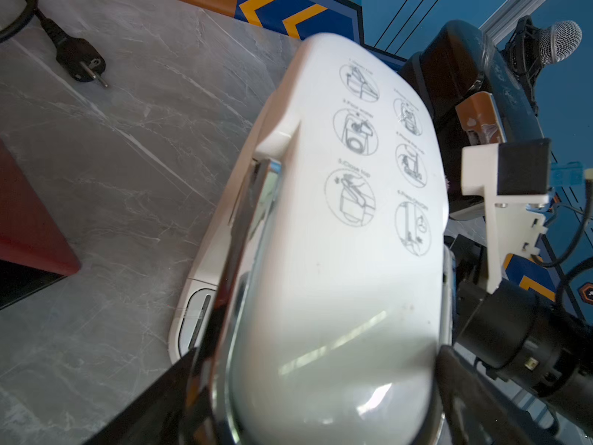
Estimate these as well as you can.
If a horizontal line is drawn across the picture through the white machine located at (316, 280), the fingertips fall below it.
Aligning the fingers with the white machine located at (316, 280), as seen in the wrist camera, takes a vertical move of 39 millimeters up.
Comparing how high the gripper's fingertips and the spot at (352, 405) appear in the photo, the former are higher.
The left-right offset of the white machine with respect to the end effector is 2 millimeters to the left.
